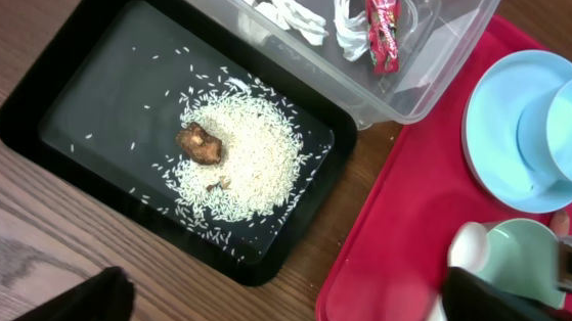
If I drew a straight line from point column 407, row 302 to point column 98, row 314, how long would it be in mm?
355 millimetres
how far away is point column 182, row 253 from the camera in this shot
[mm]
326 millimetres
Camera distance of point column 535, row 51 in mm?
374 millimetres
